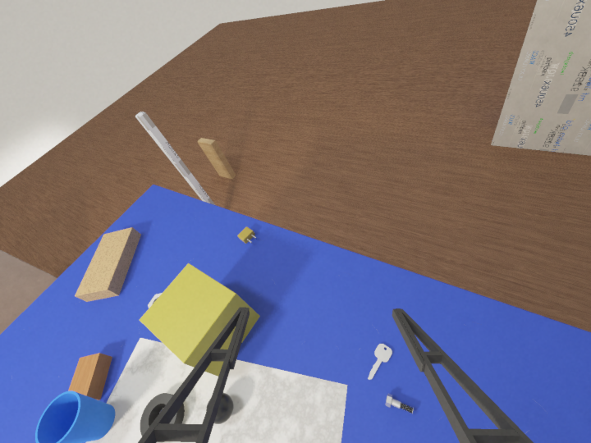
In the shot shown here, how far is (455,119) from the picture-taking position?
194.7 cm

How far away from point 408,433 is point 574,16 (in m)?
1.69

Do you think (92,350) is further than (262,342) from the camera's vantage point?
Yes

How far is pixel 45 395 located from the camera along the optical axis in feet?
1.62

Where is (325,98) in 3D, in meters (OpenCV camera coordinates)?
(0.278, -1.148, 2.591)

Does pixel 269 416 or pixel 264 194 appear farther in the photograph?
pixel 264 194

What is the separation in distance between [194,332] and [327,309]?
0.660ft

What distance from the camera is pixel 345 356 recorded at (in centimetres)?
40.2

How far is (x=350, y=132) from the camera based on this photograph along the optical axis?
2.18 m

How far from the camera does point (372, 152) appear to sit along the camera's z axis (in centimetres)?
197.4

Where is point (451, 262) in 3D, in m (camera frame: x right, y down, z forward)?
(0.754, 0.197, 1.352)

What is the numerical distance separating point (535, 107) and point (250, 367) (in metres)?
1.85

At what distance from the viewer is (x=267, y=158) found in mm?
2266

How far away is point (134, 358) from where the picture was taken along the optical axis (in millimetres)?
492

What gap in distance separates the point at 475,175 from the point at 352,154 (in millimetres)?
777

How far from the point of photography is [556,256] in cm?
124.0

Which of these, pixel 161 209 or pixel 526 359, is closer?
pixel 526 359
